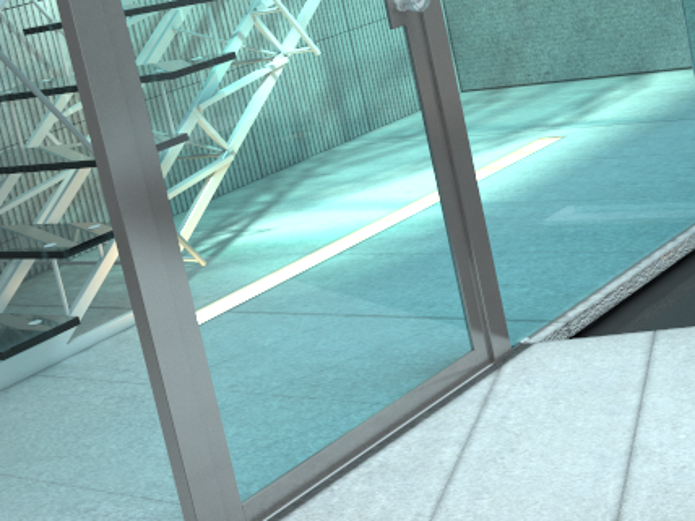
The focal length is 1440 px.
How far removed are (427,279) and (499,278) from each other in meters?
0.22

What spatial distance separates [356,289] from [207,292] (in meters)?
0.36

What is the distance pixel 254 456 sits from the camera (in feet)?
7.39

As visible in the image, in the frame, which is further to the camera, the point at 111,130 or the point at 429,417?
the point at 429,417

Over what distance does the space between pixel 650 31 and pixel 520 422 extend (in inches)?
46.5

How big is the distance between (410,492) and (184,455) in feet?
1.21

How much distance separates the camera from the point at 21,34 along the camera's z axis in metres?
4.32

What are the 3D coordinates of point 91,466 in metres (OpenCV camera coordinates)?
(-0.47, 0.38, 2.65)

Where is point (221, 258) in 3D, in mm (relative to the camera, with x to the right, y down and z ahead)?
(-193, -3, 2199)

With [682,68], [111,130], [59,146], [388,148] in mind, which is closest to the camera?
[111,130]

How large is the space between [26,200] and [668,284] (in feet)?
6.66

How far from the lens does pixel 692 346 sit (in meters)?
2.63

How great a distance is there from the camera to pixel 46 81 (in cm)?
408

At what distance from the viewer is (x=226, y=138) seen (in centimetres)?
221

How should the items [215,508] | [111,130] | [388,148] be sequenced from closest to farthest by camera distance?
[111,130]
[215,508]
[388,148]

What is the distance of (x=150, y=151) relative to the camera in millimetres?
2079

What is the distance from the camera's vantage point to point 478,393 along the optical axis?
262 centimetres

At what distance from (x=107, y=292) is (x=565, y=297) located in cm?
147

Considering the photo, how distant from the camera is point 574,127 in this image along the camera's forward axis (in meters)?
2.99

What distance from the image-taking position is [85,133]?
14.8 feet

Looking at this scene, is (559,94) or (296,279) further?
(559,94)

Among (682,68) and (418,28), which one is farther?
(682,68)

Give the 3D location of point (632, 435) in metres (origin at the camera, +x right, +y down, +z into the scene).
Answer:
(0.44, 0.27, 2.31)
